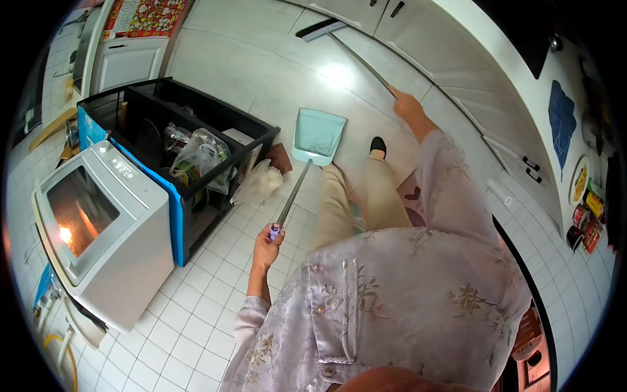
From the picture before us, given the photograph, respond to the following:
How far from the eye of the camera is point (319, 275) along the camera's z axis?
11.36 inches

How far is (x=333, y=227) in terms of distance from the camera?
746 mm

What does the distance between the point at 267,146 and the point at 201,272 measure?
2.513 ft

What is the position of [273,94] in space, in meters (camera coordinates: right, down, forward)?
(-0.229, -0.607, 0.998)

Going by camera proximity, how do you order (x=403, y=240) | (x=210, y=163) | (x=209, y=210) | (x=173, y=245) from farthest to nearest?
(x=209, y=210), (x=210, y=163), (x=173, y=245), (x=403, y=240)

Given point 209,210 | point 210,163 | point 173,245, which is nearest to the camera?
point 173,245

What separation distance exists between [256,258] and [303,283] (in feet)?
0.71

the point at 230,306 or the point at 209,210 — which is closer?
the point at 230,306

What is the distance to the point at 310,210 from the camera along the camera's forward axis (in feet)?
4.59

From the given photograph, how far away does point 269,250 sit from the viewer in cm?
45.9

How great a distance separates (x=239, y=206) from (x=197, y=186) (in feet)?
1.95

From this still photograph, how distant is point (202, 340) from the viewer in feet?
1.70

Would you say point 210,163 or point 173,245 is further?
point 210,163

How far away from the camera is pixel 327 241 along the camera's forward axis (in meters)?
0.71

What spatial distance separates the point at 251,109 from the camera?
3.477 feet

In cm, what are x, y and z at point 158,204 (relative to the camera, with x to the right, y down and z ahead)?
(-40.7, 0.3, 40.8)

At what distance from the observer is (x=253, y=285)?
42.5 centimetres

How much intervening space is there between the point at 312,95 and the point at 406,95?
26.30 inches

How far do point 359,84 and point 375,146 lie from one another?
361 mm

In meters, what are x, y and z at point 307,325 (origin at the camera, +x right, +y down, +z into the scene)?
(-0.009, 0.159, 0.225)

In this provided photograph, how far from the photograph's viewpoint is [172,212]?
1.527ft

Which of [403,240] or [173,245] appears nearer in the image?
[403,240]

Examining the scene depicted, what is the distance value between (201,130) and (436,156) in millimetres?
811
